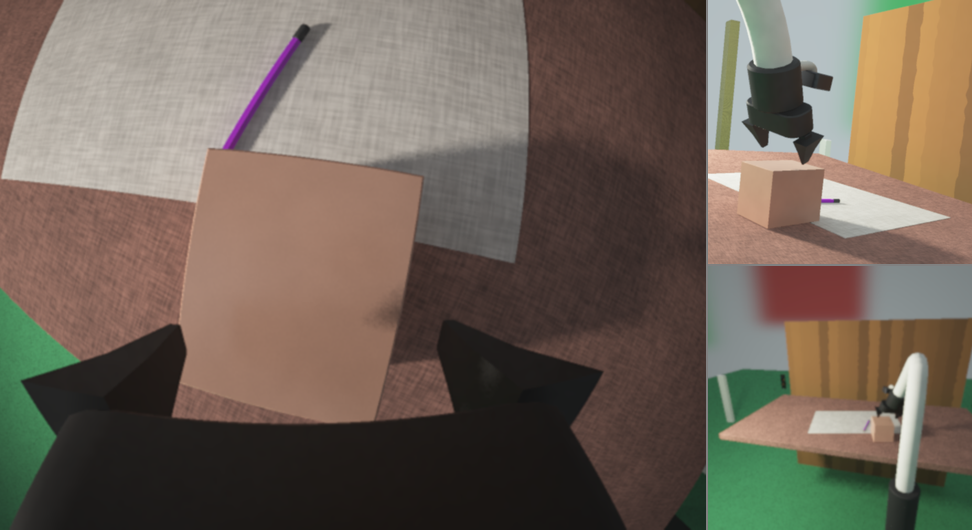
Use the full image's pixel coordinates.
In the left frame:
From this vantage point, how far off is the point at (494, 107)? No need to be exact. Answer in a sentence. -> Judging by eye, the point at (494, 107) is 20 centimetres from the camera.
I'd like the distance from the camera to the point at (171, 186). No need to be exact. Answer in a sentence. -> The depth at the point at (171, 186) is 20 centimetres.
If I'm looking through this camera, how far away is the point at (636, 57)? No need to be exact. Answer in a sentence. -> The range from the camera to the point at (636, 57) is 19 centimetres.
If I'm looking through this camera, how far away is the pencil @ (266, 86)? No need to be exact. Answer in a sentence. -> The distance from the camera to the pencil @ (266, 86) is 19 centimetres.
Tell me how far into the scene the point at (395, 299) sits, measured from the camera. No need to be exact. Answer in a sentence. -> In camera coordinates, the point at (395, 299) has a depth of 12 centimetres.
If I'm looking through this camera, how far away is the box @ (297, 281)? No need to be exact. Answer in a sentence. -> The picture puts the box @ (297, 281) at a depth of 12 centimetres.
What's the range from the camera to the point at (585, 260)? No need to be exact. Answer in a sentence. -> The range from the camera to the point at (585, 260) is 20 centimetres.
